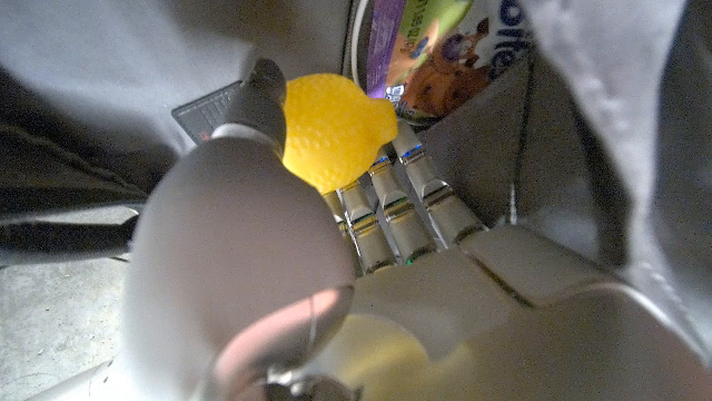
the spot at (208, 38) further from lens than the colourful packet @ (439, 50)
Answer:
no
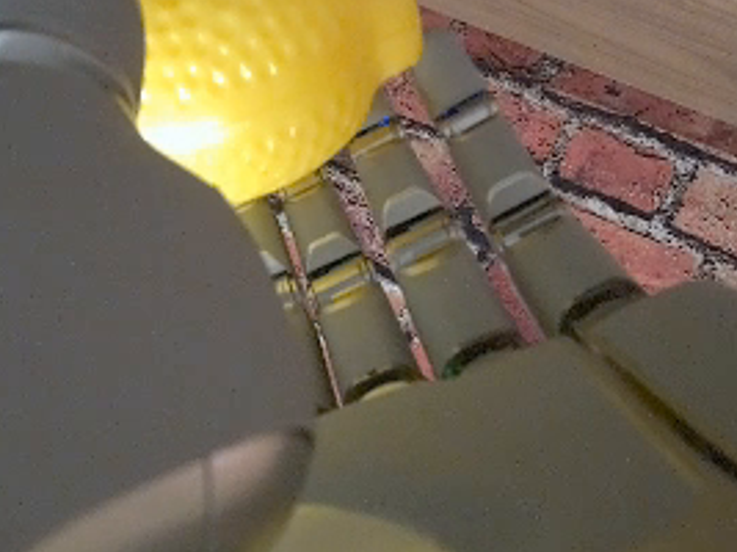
the spot at (525, 4) further from lens than the lemon @ (255, 42)
Answer:
yes
